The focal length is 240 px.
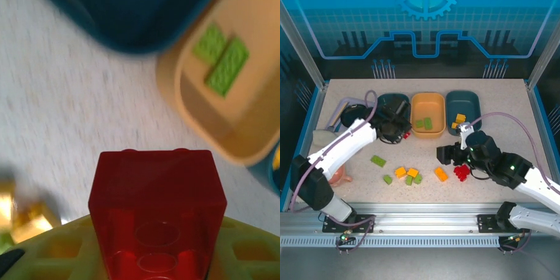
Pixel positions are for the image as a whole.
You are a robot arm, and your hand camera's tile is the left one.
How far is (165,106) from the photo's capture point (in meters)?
0.278

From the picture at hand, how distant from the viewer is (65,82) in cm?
23.0

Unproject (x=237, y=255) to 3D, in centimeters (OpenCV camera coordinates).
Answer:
(2.6, 3.1, 6.2)

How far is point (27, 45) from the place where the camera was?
0.210 metres

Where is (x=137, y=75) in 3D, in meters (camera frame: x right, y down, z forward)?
(-0.003, -0.068, 0.254)

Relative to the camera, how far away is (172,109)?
11.12 inches

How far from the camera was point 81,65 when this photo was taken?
23.1 centimetres

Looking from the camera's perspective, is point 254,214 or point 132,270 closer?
point 132,270

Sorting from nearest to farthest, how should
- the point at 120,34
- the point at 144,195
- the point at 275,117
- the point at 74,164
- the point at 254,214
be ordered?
the point at 144,195 < the point at 120,34 < the point at 74,164 < the point at 275,117 < the point at 254,214

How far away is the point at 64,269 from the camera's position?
0.057m

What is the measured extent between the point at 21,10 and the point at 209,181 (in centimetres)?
21.7

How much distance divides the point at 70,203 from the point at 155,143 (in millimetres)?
116

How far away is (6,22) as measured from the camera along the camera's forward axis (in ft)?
0.657

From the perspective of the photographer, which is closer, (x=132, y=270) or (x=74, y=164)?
(x=132, y=270)

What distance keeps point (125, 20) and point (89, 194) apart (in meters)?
0.185

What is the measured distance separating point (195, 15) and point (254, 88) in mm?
170

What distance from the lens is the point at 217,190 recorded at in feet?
0.197
